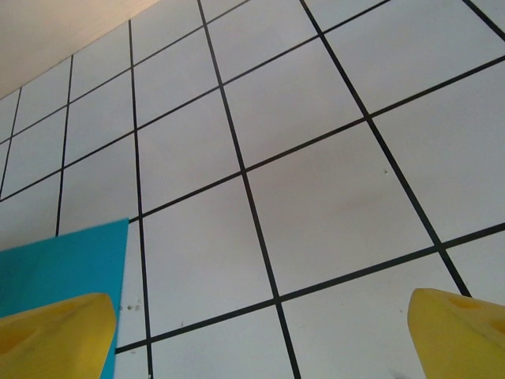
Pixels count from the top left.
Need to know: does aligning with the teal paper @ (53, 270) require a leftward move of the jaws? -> yes
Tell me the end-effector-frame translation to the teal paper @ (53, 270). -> 18.6 centimeters to the left, 11.8 centimeters down, 15.4 centimeters forward
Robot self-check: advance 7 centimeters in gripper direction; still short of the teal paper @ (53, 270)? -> yes
